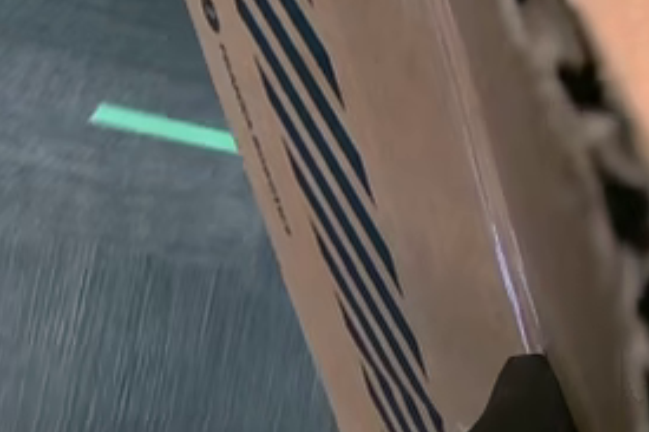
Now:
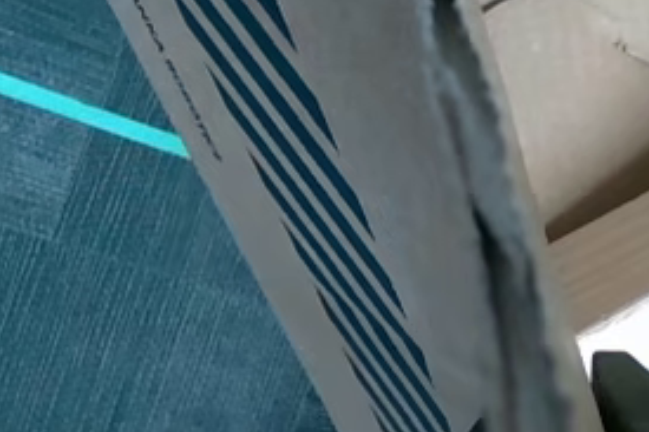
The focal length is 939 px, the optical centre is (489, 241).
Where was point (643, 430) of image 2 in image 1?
on the gripper
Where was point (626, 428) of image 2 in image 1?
on the gripper
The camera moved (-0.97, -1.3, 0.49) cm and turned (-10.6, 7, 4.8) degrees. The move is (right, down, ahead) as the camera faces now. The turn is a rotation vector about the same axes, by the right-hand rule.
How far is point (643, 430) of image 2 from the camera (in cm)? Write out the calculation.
Match in image 1: it moves with the camera, so can't triangulate
Estimated depth ≈ 8.3 cm
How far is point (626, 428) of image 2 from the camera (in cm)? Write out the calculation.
Match in image 1: it moves with the camera, so can't triangulate
Estimated depth ≈ 8.4 cm
